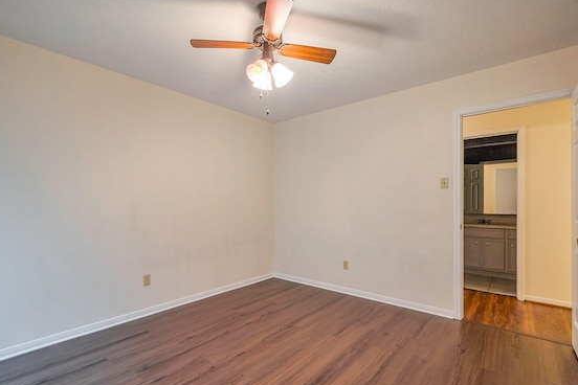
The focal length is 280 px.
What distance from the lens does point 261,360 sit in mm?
2029

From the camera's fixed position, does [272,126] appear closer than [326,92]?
No

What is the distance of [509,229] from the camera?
3.96 m

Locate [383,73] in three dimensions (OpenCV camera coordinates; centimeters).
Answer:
(91, -113, 269)

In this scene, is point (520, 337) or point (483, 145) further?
point (483, 145)

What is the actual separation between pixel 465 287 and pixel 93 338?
172 inches

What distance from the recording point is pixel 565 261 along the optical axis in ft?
9.83

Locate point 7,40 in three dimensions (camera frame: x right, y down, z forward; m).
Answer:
(-2.12, -1.14, 2.18)

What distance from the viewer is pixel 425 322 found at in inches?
103

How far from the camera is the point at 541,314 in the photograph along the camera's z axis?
2.81m

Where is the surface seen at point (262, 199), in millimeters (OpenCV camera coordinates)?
(-401, 110, 4193)

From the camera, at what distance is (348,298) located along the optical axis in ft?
10.9

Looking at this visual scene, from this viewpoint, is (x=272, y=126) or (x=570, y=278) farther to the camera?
(x=272, y=126)

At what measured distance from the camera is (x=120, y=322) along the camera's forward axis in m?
2.67

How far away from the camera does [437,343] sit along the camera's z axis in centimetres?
223

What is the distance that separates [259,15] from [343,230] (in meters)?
2.55

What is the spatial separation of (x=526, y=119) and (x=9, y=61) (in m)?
5.01

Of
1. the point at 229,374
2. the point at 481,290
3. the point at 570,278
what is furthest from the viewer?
the point at 481,290

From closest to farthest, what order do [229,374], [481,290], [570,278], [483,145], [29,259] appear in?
[229,374] → [29,259] → [570,278] → [481,290] → [483,145]

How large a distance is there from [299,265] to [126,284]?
7.19ft

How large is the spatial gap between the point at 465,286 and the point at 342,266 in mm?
1829

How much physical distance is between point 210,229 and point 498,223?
4.48m

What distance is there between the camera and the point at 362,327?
254cm
